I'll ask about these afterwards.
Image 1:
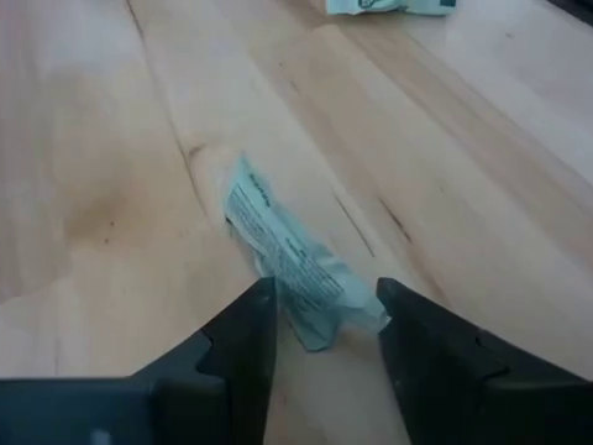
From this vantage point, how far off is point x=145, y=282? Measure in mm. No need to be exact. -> The range from the camera to point x=145, y=282 is 118 millimetres.
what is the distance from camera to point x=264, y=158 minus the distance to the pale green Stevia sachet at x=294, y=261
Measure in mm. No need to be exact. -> In this image, point x=264, y=158 is behind the pale green Stevia sachet at x=294, y=261 by roughly 40 millimetres.
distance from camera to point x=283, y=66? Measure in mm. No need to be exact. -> Relative to the camera, point x=283, y=66 sits at a depth of 171 millimetres.
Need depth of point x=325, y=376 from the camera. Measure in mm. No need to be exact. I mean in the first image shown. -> The distance from the camera to point x=325, y=376 is 100 millimetres.
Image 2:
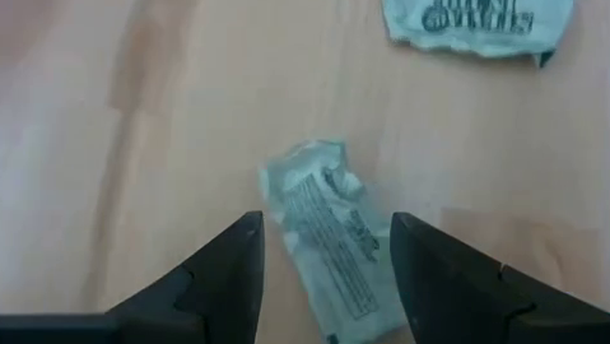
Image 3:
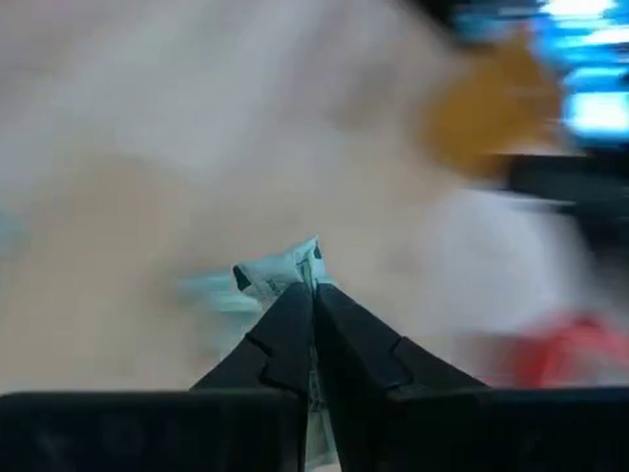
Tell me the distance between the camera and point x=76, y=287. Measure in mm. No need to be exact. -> The camera is separated from point x=76, y=287 by 176 millimetres.
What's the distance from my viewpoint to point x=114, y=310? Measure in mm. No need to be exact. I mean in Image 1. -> The depth of point x=114, y=310 is 113 millimetres.
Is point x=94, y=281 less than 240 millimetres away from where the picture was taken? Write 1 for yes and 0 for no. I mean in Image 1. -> 1
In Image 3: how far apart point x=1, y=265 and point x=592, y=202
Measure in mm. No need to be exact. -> Taking depth into account, point x=1, y=265 and point x=592, y=202 are 270 millimetres apart.
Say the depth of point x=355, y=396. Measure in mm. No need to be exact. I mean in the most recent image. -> From where the picture was taken, point x=355, y=396 is about 69 millimetres away.
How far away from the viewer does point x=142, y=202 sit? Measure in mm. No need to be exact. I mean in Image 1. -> Point x=142, y=202 lies at roughly 134 millimetres from the camera.
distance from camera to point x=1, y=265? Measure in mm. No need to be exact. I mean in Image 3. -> From the look of it, point x=1, y=265 is 163 millimetres from the camera.
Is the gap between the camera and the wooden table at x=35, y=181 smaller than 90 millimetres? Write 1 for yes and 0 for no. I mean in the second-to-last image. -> 0
